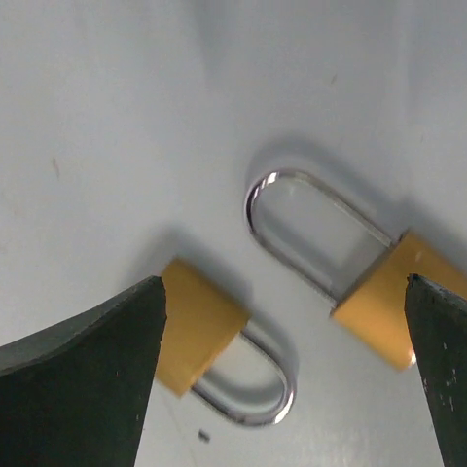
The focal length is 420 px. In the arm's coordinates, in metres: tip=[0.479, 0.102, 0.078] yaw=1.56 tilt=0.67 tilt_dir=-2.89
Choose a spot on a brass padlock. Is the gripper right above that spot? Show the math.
Brass padlock: at (206, 318)
Where the gripper would land: (310, 241)
Gap right in the picture ≈ -0.050 m
Gap up in the picture ≈ -0.040 m
Picture right, in the arm's axes = (cos(yaw), sin(yaw)) = (cos(1.56), sin(1.56)) = (0.011, 1.000)
Picture up, in the arm's axes = (-sin(yaw), cos(yaw)) = (-1.000, 0.011)
Move = gap right × picture right + gap up × picture up = -0.050 × (0.011, 1.000) + (-0.040) × (-1.000, 0.011) = (0.039, -0.050) m
Goal = tip + move = (0.479, 0.102) + (0.039, -0.050) = (0.518, 0.052) m
Length of the move = √(0.039² + (-0.050)²) = 0.063 m
Lined up (within 0.02 m)? 0.063 ≥ 0.02, so no
